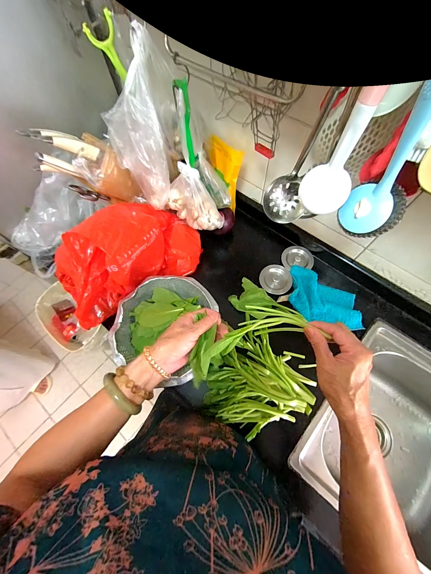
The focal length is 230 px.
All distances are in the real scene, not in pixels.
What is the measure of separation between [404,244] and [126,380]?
24.36 inches

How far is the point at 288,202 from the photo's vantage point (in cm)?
38.4

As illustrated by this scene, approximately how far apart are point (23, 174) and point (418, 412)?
4.461 ft

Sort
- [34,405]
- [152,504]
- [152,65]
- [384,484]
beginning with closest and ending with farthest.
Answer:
[152,504]
[384,484]
[152,65]
[34,405]

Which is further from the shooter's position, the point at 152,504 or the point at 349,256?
the point at 349,256

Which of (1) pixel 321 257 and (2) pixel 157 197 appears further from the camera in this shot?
(1) pixel 321 257

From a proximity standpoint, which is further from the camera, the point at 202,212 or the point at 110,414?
the point at 202,212

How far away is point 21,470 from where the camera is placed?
29.7cm

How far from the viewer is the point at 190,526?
18.9 centimetres

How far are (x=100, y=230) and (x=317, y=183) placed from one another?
0.371 m

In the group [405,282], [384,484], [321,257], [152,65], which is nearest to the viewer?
[384,484]

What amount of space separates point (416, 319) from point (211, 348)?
1.886 ft

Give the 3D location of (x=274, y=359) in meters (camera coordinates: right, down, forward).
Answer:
(0.130, 0.159, 0.504)

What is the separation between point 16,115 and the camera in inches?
22.87

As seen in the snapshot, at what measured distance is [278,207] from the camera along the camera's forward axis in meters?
0.388

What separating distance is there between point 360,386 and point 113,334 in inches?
18.21

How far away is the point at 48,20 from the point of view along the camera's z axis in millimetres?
514

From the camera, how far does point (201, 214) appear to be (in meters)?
0.562

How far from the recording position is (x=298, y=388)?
0.493 metres

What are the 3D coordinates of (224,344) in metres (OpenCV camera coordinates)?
(0.014, 0.088, 0.357)

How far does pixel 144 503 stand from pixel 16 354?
51.99 inches

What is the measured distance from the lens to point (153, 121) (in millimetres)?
431

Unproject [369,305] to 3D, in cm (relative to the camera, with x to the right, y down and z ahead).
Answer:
(43.1, 5.1, 64.6)
